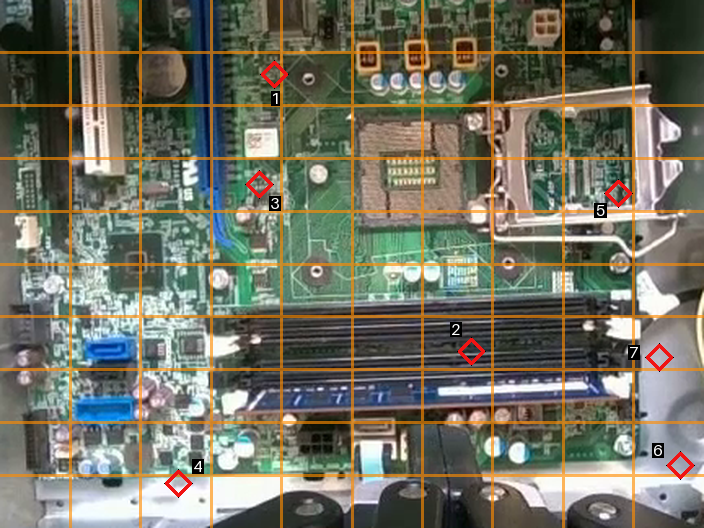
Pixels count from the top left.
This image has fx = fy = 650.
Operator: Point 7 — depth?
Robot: 255 mm
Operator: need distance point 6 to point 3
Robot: 206 mm
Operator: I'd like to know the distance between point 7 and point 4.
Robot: 206 mm
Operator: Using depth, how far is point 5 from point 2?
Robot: 84 mm
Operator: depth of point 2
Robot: 247 mm
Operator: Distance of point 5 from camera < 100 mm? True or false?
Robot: false
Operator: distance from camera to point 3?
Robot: 255 mm
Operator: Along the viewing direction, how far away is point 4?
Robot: 276 mm
